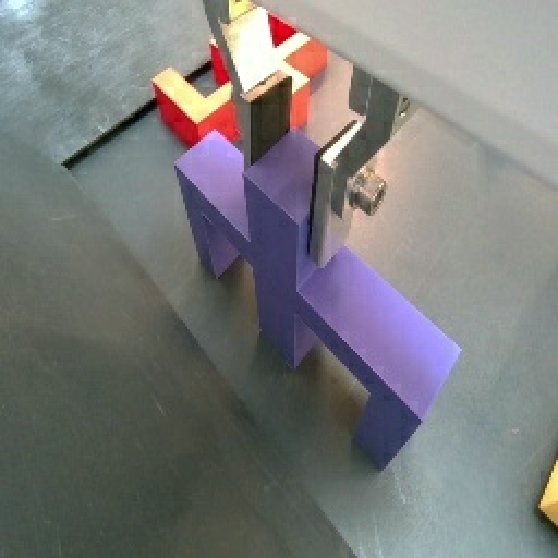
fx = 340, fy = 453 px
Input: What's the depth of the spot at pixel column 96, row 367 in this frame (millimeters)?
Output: about 145mm
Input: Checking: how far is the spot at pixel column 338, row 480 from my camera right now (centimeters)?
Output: about 17.9cm
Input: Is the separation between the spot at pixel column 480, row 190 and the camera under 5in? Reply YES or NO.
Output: NO
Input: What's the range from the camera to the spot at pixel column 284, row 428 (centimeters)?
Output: about 19.2cm
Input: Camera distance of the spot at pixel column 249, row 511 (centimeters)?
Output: about 13.7cm
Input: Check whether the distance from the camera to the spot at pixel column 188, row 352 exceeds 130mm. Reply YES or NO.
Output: YES
